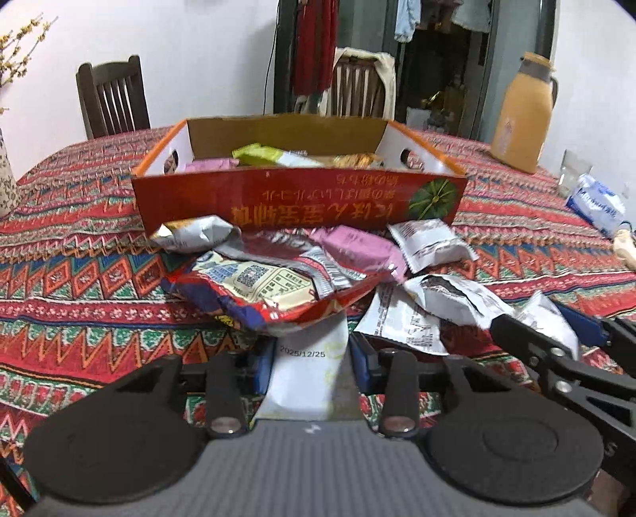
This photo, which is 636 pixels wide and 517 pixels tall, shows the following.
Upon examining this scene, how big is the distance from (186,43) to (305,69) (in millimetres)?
811

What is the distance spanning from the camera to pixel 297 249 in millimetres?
174

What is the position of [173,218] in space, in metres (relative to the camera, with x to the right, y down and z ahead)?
(-0.127, -0.042, 0.244)

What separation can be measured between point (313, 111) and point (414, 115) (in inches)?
98.28

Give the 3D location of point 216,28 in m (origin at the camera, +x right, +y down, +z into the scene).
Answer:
(-0.589, -1.437, 1.300)

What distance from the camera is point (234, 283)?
0.517 feet

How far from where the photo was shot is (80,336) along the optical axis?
0.167m

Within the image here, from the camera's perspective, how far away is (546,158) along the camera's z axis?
1.875 meters

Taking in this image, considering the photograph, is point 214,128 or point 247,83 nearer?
point 214,128

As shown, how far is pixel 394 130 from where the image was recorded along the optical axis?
414 mm

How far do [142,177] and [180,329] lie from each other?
0.130 metres

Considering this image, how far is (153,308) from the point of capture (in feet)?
0.653

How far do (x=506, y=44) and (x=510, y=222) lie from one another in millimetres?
2434

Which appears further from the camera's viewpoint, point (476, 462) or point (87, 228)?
point (87, 228)

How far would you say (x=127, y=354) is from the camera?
16.5cm

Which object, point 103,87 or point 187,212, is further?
point 103,87

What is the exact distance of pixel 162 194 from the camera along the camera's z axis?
0.226 meters
